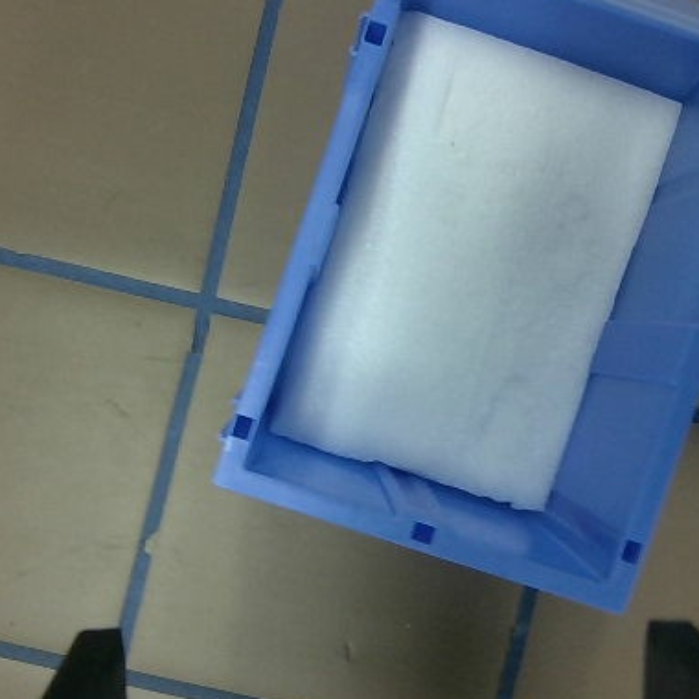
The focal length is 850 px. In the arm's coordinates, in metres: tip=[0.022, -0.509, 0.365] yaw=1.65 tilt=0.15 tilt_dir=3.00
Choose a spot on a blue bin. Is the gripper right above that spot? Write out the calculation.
Blue bin: pixel (664, 43)
Going straight down, the gripper lands at: (324, 469)
Gap right in the picture ≈ 0.195 m
Gap up in the picture ≈ 0.226 m
Picture right, in the arm's axes = (cos(yaw), sin(yaw)) = (cos(1.65), sin(1.65)) = (-0.079, 0.997)
Picture up, in the arm's axes = (-sin(yaw), cos(yaw)) = (-0.997, -0.079)
Move = gap right × picture right + gap up × picture up = 0.195 × (-0.079, 0.997) + 0.226 × (-0.997, -0.079) = (-0.241, 0.177) m
New position = tip + move = (0.022, -0.509) + (-0.241, 0.177) = (-0.219, -0.332) m
Length of the move = √((-0.241)² + 0.177²) = 0.299 m
Lined up (within 0.02 m)? 0.299 ≥ 0.02, so no
